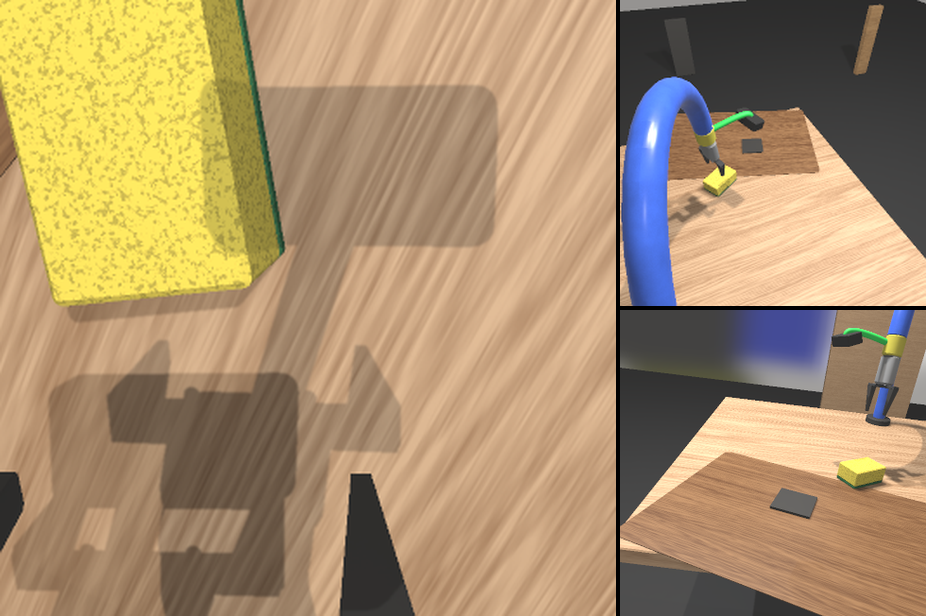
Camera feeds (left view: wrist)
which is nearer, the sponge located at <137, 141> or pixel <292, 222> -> sponge located at <137, 141>
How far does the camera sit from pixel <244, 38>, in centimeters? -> 27.5
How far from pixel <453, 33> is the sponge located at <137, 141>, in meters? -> 0.095
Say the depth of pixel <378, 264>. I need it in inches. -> 11.5
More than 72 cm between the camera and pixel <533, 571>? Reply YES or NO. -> NO
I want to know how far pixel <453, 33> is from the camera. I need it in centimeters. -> 26.7
